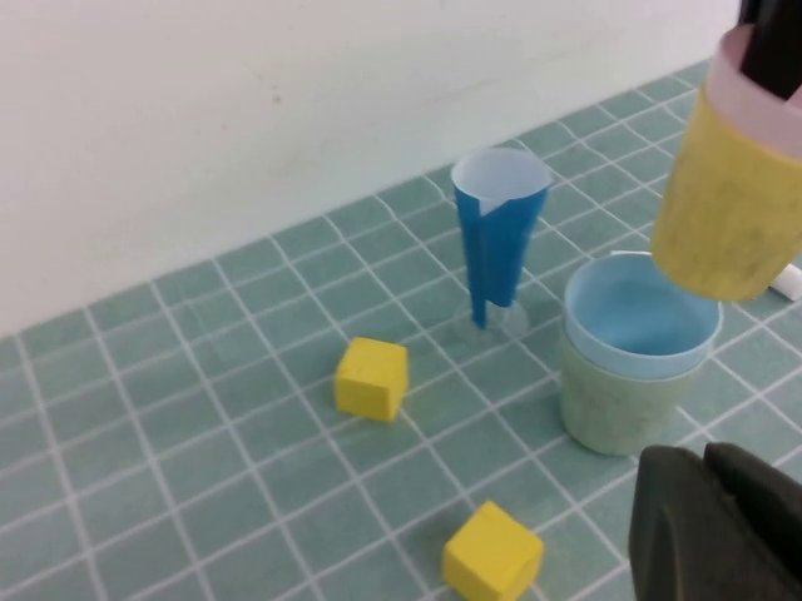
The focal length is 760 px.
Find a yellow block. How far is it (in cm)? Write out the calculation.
Location: (371, 381)
Edge pixels: (362, 416), (381, 342)
Apparent size = √((381 - 362)² + (416 - 342)²) = 76 px
Real size ≈ 4.9 cm
Depth = focal length · real size / apparent size = 760 · 4.9 / 76 = 49.0 cm
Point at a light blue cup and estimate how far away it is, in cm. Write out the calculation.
Location: (642, 328)
Edge pixels: (573, 277), (699, 362)
Apparent size = √((699 - 573)² + (362 - 277)²) = 152 px
Real size ≈ 7.9 cm
Depth = focal length · real size / apparent size = 760 · 7.9 / 152 = 39.5 cm
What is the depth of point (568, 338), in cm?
41.2
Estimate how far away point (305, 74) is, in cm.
56.7
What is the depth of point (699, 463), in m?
0.105
